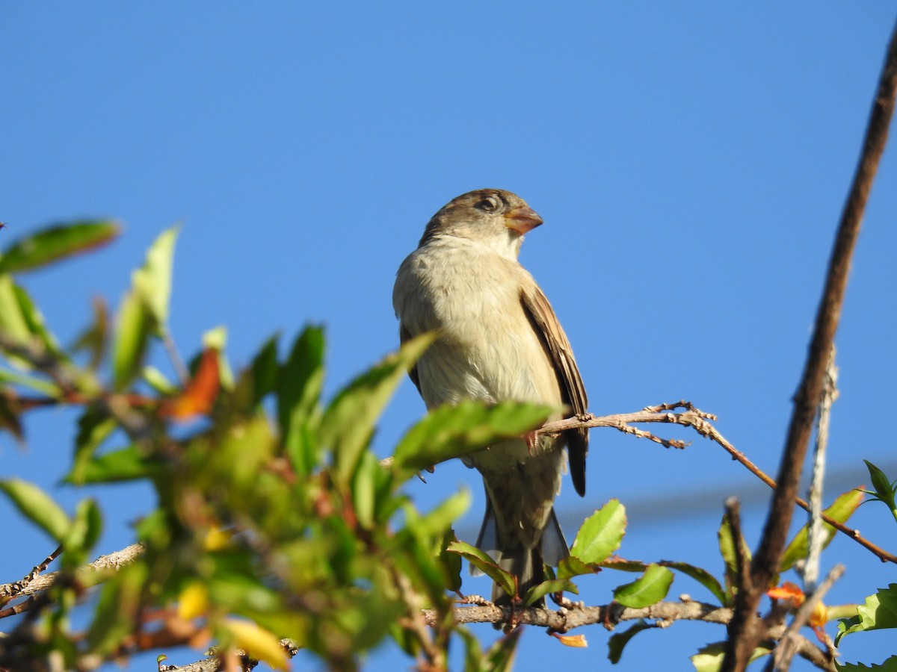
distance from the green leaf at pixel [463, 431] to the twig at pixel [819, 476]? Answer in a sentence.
The distance separating the green leaf at pixel [463, 431] and the twig at pixel [819, 476] is roughly 12.9 cm.
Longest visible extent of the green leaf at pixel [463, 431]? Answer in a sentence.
The actual length of the green leaf at pixel [463, 431] is close to 5.3 cm.
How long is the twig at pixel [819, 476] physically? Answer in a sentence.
Physically, the twig at pixel [819, 476] is about 8.5 cm in length.
